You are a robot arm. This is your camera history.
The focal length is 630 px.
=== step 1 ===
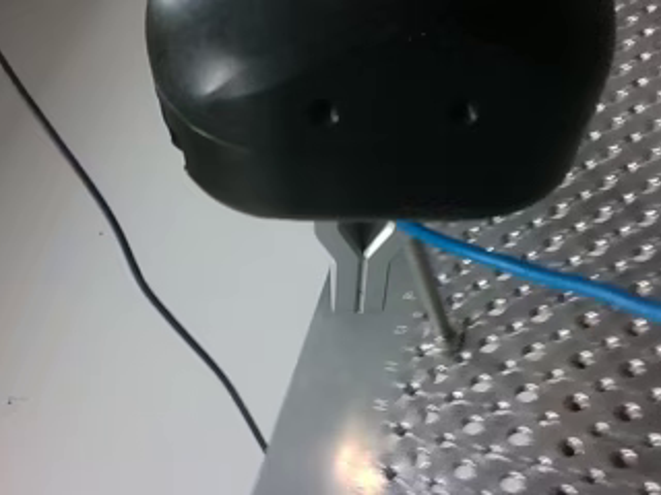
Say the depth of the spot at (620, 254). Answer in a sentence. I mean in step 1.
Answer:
That's 304 millimetres.
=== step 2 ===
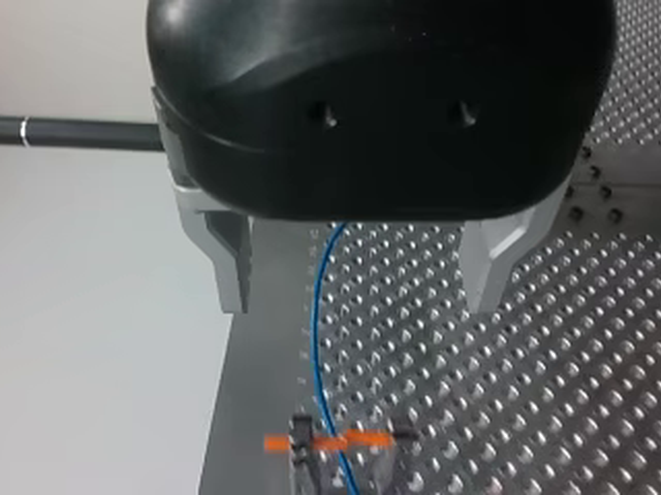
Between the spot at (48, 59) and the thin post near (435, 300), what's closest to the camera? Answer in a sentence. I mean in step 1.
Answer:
The nearer one is the thin post near (435, 300).
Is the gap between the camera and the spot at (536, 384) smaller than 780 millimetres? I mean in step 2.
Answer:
yep
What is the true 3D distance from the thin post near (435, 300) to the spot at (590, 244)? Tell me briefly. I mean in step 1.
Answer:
Best guess: 97 millimetres.
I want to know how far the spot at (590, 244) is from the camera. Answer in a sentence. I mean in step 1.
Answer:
The camera is 312 millimetres from the spot at (590, 244).
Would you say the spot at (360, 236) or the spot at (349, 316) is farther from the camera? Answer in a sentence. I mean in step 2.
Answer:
The spot at (360, 236) is further away.
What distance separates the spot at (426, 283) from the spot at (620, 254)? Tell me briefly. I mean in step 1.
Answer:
111 millimetres
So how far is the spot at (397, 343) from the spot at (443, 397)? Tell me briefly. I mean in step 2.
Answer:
Straight line: 47 millimetres.
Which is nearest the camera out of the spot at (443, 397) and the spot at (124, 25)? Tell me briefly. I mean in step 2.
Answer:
The spot at (443, 397).
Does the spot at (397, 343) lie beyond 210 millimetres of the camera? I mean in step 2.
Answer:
yep
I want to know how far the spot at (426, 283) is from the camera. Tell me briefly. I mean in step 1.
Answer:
255 millimetres or so.
